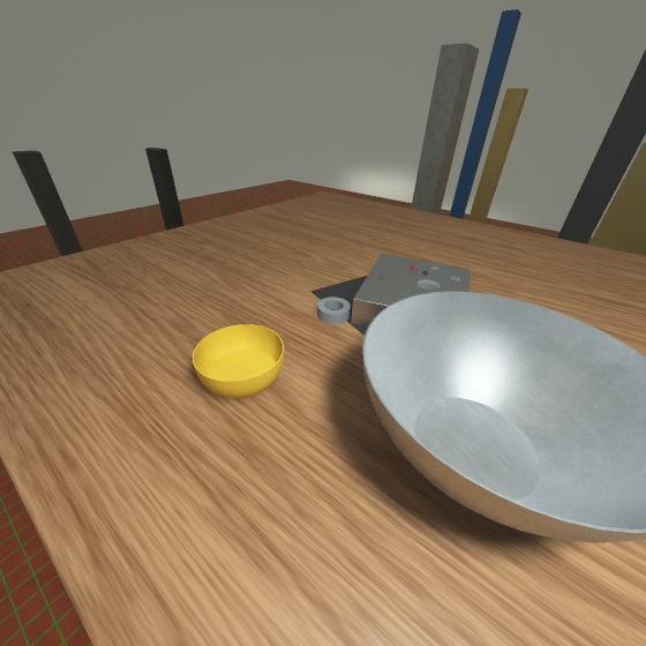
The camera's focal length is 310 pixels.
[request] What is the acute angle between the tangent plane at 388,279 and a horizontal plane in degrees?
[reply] Around 0 deg.
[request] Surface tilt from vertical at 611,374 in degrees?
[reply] Around 20 deg.
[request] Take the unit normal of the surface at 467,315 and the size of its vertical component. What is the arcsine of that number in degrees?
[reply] Around 20 deg.
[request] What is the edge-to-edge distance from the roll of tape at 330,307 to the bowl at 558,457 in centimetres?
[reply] Around 14.7 centimeters.
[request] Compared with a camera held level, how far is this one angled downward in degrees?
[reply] Around 35 deg.
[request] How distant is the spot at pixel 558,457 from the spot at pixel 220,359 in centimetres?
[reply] Around 39.4 centimeters.
